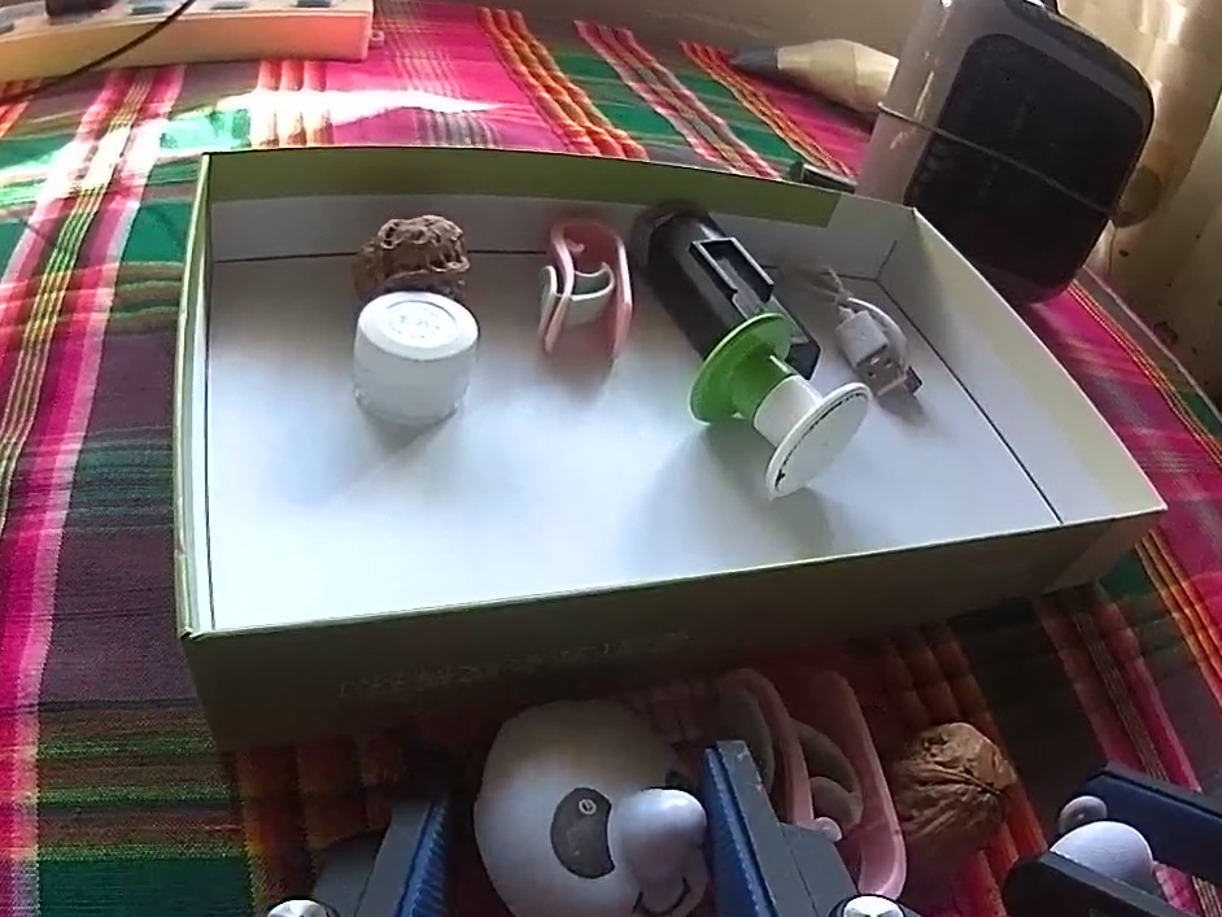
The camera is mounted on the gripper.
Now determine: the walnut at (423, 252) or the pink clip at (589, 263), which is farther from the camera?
the pink clip

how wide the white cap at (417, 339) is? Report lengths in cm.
The white cap at (417, 339): about 2.6cm.

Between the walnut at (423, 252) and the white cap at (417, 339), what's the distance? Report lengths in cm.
I'd say 2.8cm.

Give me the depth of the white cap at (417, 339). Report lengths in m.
Its depth is about 0.165m.

